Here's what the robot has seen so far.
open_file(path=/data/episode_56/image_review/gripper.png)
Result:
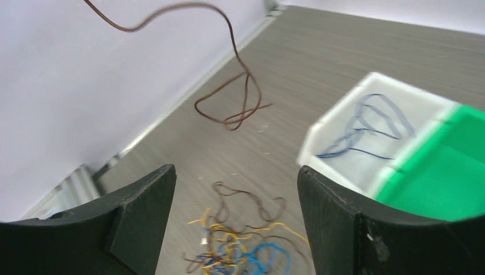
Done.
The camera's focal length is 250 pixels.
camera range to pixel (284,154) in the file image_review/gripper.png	449 mm
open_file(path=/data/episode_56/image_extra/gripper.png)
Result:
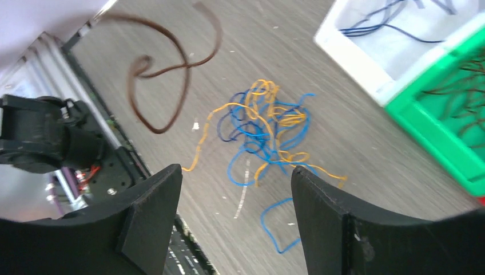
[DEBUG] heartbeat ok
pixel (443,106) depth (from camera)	279 mm
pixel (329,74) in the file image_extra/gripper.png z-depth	331 mm
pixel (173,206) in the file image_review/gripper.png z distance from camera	469 mm
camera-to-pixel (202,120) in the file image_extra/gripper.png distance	372 mm
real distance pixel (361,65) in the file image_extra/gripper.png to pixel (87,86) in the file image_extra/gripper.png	459 mm
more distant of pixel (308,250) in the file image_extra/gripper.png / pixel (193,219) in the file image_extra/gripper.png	pixel (193,219) in the file image_extra/gripper.png
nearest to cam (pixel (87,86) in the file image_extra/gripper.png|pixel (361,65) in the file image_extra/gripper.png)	pixel (361,65) in the file image_extra/gripper.png
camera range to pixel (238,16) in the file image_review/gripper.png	745 mm
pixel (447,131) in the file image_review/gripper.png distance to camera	300 mm
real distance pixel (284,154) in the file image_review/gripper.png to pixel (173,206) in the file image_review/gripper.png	229 mm
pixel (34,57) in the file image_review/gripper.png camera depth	479 mm
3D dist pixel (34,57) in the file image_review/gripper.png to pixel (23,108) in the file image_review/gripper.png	111 mm
